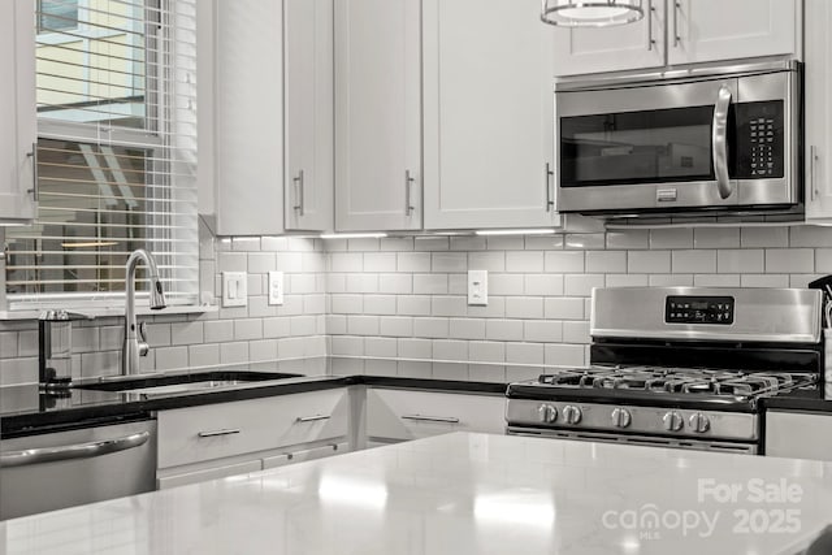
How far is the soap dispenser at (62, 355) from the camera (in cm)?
324.8
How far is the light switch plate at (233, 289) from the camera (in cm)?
418.8
